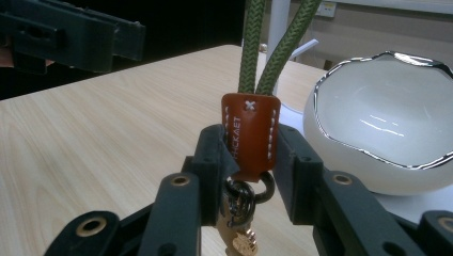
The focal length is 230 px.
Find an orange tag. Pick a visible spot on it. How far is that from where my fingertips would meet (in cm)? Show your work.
Where the fingertips would meet: at (244, 141), depth ≈ 11.2 cm
Orange tag: at (250, 110), depth ≈ 8.1 cm
Forward = object depth - fingertip depth = 8.1 - 11.2 = -3.1 cm
Right of the fingertips ≈ 0.0 cm
Down from the fingertips ≈ -1.3 cm
Distance = √(forward² + right² + down²) = √((-3.1)² + 0.0² + (-1.3)²) = 3.4 cm
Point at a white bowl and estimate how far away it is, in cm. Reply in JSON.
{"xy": [378, 116], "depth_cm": 24.3}
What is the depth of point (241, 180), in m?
0.091
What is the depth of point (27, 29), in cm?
9.9
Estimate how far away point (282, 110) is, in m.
0.331
